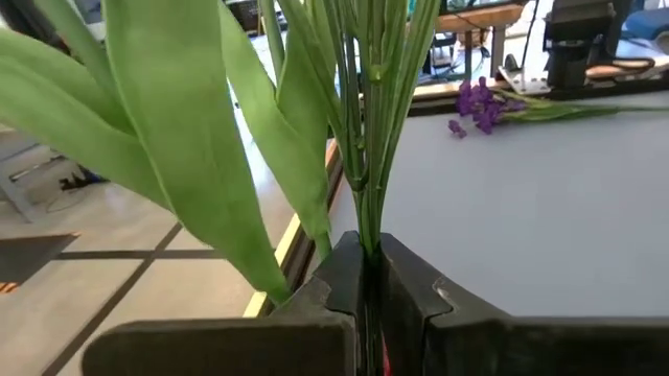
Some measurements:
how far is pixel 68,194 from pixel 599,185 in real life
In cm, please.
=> About 360.2 cm.
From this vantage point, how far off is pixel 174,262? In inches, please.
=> About 70.9 in.
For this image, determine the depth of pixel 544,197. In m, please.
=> About 0.372 m.
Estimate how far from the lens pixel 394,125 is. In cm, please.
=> About 9.1 cm.
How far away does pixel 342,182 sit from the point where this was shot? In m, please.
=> About 0.481 m.
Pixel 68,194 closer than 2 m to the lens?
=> No.
